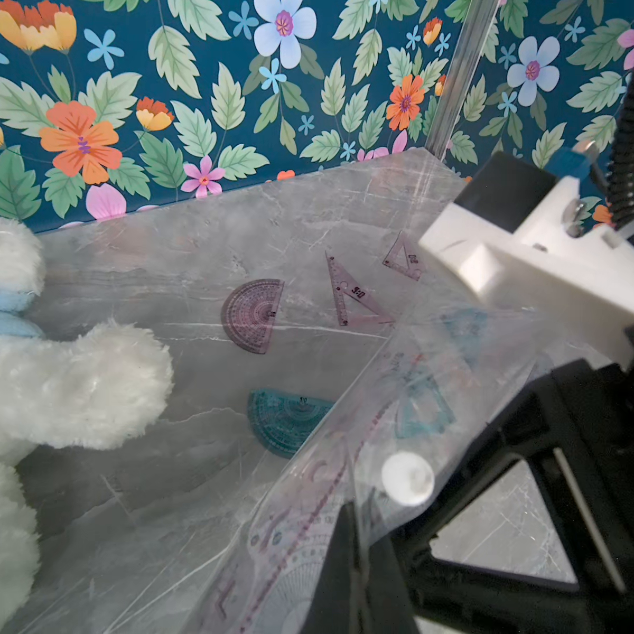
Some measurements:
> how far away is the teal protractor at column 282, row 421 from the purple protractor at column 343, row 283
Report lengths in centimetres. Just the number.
18.4
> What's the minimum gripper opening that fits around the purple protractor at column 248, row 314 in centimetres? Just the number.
5.7
